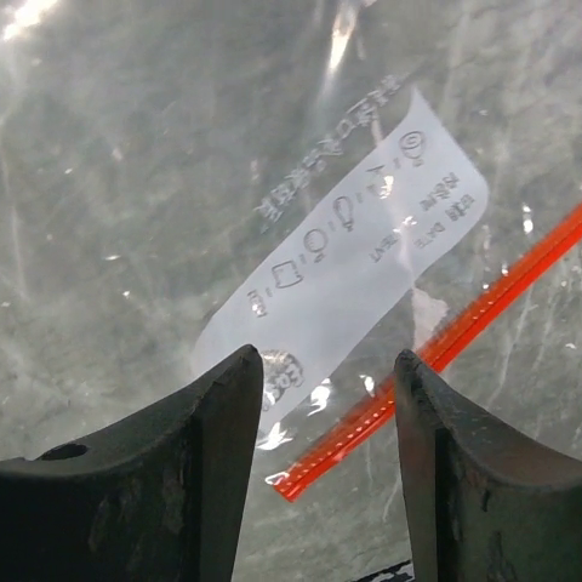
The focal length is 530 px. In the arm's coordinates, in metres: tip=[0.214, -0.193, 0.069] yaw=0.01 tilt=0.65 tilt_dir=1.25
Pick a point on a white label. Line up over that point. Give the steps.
White label: at (406, 203)
Spot straight below the gripper: (293, 294)
Error right in the image ≈ 0.045 m
Error up in the image ≈ 0.036 m
Image right, in the arm's axes = (cos(yaw), sin(yaw)) = (cos(0.01), sin(0.01)) = (1.000, 0.010)
Image up, in the arm's axes = (-sin(yaw), cos(yaw)) = (-0.010, 1.000)
Move = error right · image right + error up · image up = 0.045 · (1.000, 0.010) + 0.036 · (-0.010, 1.000) = (0.045, 0.036) m
New position = tip + move = (0.214, -0.193) + (0.045, 0.036) = (0.259, -0.157) m
Length of the move = √(0.045² + 0.036²) = 0.058 m
Already lined up (within 0.02 m)? 0.058 ≥ 0.02, so no
